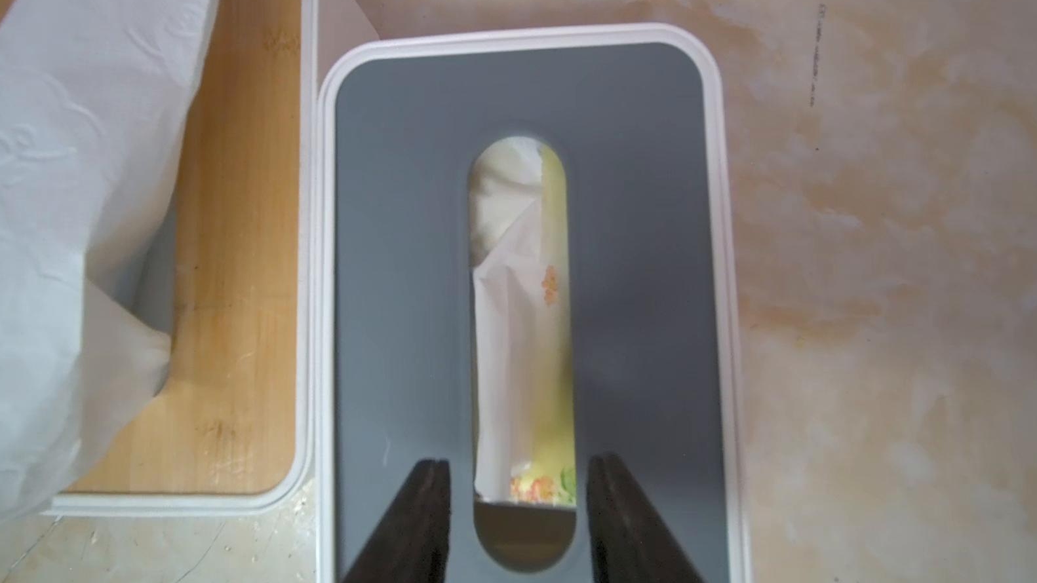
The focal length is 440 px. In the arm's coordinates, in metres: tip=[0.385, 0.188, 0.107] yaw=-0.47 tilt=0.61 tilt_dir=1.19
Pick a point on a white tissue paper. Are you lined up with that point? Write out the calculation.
White tissue paper: pixel (21, 367)
Where the gripper would land if it went straight down: (527, 403)
Offset right in the image ≈ -0.104 m
Offset up in the image ≈ 0.023 m
Image right, in the arm's axes = (cos(yaw), sin(yaw)) = (cos(-0.47), sin(-0.47)) = (0.892, -0.453)
Image up, in the arm's axes = (-sin(yaw), cos(yaw)) = (0.453, 0.892)
Move = offset right × image right + offset up × image up = -0.104 × (0.892, -0.453) + 0.023 × (0.453, 0.892) = (-0.082, 0.068) m
New position = tip + move = (0.385, 0.188) + (-0.082, 0.068) = (0.303, 0.256) m
Distance to move = √((-0.082)² + 0.068²) = 0.107 m
Lined up (within 0.02 m)? 0.107 ≥ 0.02, so no
